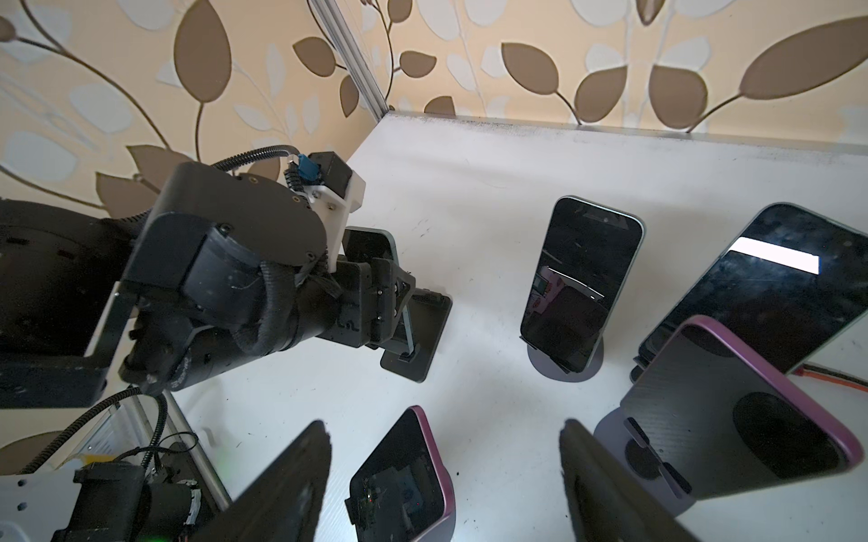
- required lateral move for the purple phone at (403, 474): Left.
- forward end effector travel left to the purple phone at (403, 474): 8 centimetres.
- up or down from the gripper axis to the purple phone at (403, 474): Down.
